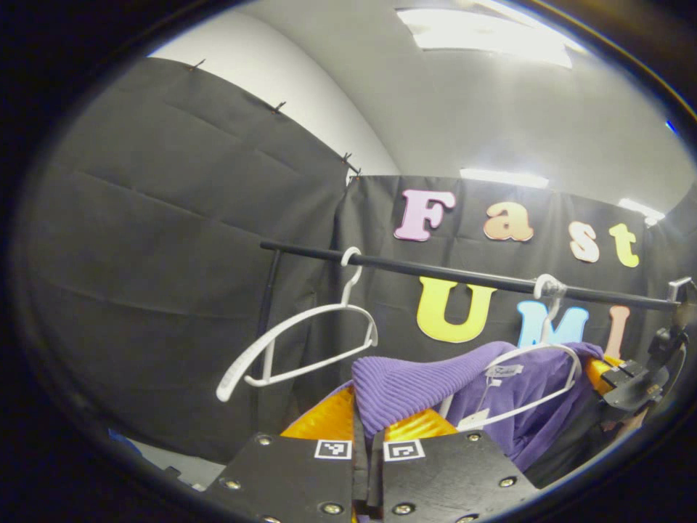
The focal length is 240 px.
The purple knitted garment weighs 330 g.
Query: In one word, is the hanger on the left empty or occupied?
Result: Empty
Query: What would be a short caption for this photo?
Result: Robot gripper handling a purple garment
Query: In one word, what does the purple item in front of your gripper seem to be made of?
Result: Fabric
Query: Of the point at 539,325 and the black rail at 465,274, which one is farther from the camera?
Result: the point at 539,325
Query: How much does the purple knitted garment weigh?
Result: The purple knitted garment weighs 330 g.
Query: Give me the range from the camera to the point at 321,115.
Result: 161.8 centimetres
